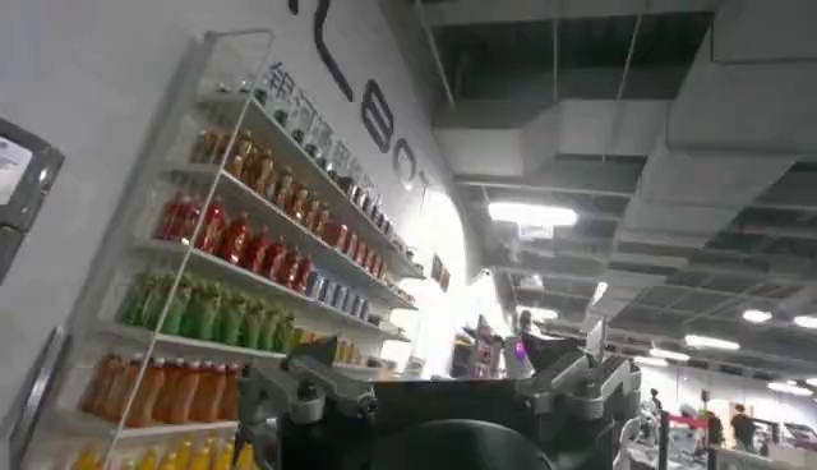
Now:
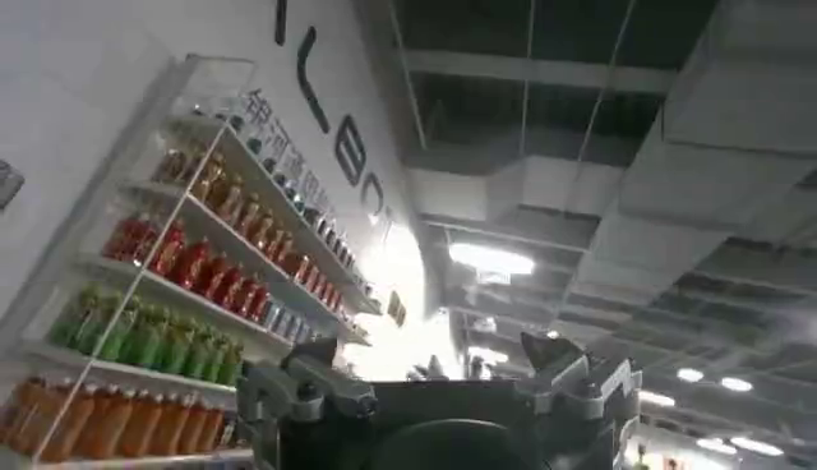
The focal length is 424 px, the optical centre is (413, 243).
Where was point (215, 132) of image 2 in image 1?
[240, 107]
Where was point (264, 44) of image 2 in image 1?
[279, 14]
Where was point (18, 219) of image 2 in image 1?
[75, 210]
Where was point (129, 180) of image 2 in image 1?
[168, 164]
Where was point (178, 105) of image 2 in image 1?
[203, 85]
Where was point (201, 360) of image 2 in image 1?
[255, 331]
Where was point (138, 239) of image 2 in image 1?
[183, 219]
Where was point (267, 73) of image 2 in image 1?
[285, 43]
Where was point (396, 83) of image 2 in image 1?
[417, 41]
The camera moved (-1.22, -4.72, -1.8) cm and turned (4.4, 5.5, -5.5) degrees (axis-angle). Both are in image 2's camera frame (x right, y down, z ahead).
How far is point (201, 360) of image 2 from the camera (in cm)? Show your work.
Same point in image 1: (255, 331)
Lens distortion: small
With the camera's turn undone = (255, 331) rotated by (-4.4, -5.5, 5.5) degrees = (193, 351)
Shift in y = 351 - 360 = -9 px, too small to triangulate
Depth by eye ≈ 182.0 cm
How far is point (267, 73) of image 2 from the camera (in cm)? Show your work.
Same point in image 1: (285, 43)
Lens distortion: small
With the camera's turn undone = (285, 43) rotated by (-4.4, -5.5, 5.5) degrees = (263, 63)
Shift in y = 63 - 73 = -10 px
Pixels from centre = 63 - 243 = -180 px
Depth = (focal length · move down - pixels from centre · move ahead) / shift = (424 · (-4.72) - (-180) · (-1.8)) / (-10) = (-2001.28 - 324) / (-10) = -2325.28 / (-10) = 232.5 cm
